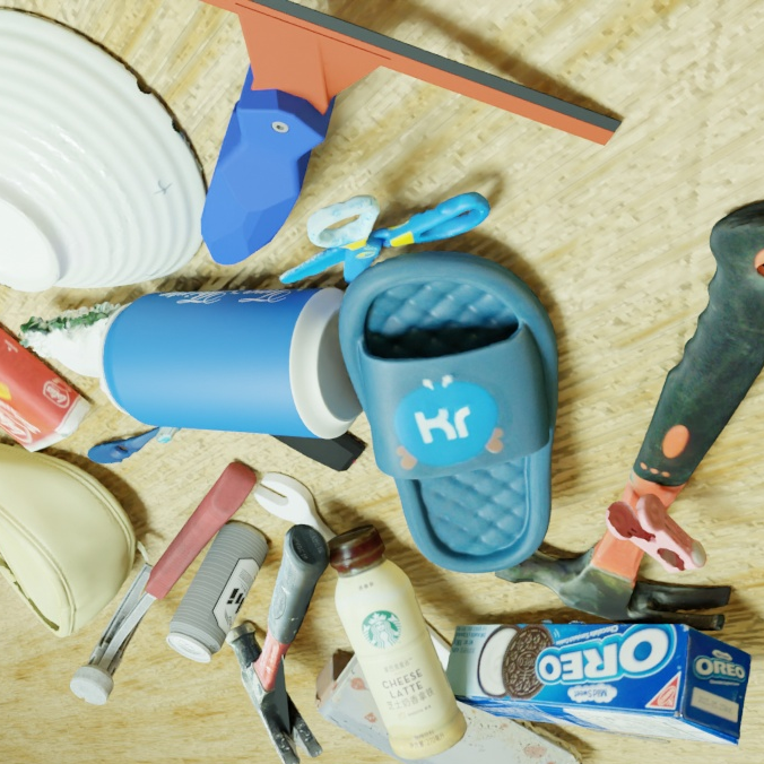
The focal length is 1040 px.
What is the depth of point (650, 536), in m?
0.53
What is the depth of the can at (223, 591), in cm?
81.1
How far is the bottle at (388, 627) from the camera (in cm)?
73.6
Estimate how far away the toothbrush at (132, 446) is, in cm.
78.4
